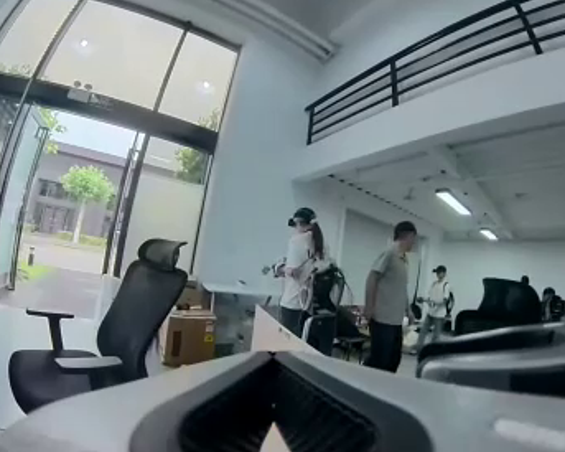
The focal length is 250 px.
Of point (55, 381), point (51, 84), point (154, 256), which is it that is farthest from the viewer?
point (51, 84)

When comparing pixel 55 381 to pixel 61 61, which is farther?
pixel 61 61

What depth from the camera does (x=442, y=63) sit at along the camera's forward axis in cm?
193.4

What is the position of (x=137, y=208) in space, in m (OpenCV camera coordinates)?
(-1.709, -0.206, 2.656)

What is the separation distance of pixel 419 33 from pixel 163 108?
10.332 feet

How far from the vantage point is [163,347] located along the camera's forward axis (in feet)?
6.370

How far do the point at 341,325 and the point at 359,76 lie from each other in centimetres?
330.1

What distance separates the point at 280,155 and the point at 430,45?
2246 millimetres

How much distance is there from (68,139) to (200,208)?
6.243 ft

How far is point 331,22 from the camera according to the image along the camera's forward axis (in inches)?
123.43

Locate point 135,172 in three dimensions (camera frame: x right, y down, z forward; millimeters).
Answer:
(-1743, -645, 2645)

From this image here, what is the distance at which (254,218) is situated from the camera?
316.3 centimetres

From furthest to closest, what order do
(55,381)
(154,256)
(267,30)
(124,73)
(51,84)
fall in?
(267,30)
(124,73)
(51,84)
(154,256)
(55,381)

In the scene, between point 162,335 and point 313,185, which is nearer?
point 162,335

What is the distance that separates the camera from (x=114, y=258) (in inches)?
99.56

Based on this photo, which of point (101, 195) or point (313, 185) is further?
point (313, 185)

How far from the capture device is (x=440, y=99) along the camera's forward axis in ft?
5.930

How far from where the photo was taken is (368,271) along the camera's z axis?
4349 millimetres

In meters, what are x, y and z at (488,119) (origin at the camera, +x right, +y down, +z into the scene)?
(1.528, -0.777, 1.477)

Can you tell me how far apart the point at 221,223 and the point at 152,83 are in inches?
80.62

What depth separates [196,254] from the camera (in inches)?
113.79

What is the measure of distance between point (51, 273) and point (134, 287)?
7.555 feet

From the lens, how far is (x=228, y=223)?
9.828ft
